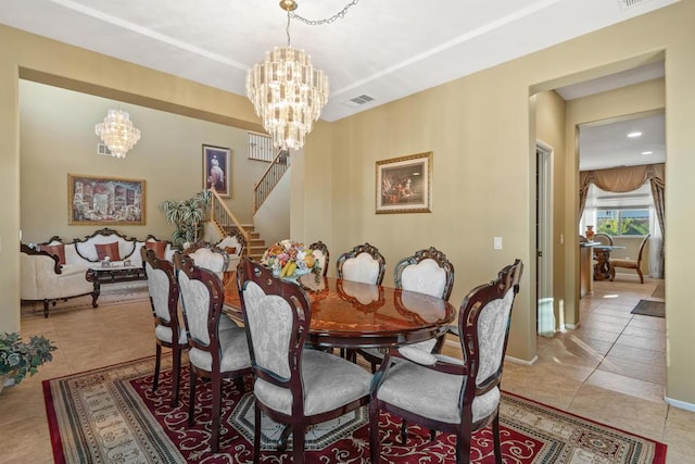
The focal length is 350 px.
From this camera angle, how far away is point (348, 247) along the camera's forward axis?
15.8ft

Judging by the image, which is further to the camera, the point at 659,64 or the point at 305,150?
the point at 305,150

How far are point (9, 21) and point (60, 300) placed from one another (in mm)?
4240

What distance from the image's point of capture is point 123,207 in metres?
8.01

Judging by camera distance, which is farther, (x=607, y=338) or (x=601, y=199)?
(x=601, y=199)

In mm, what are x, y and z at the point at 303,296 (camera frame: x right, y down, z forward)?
(-186, 270, 1487)

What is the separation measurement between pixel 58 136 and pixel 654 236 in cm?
1352

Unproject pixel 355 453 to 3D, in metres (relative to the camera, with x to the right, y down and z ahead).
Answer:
(0.04, 1.19, 1.90)

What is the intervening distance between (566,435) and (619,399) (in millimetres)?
814

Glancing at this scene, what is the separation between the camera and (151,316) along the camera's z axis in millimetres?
4719

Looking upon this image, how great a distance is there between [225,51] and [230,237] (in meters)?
5.18

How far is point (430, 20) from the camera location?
8.93 ft

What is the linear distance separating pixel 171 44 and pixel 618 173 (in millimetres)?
10105

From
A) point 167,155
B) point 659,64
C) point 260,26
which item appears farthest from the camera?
point 167,155

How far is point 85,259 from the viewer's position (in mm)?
7184

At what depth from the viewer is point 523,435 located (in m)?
2.07

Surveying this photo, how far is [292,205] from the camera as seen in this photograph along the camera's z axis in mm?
5008

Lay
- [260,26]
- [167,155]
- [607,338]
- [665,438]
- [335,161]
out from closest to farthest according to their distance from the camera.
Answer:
[665,438] → [260,26] → [607,338] → [335,161] → [167,155]

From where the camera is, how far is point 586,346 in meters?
3.71

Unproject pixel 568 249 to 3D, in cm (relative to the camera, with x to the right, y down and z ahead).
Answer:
(273, 21, 436)

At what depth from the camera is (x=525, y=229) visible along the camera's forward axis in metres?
3.13

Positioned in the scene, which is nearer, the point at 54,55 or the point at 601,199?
the point at 54,55

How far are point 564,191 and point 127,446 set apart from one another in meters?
4.90
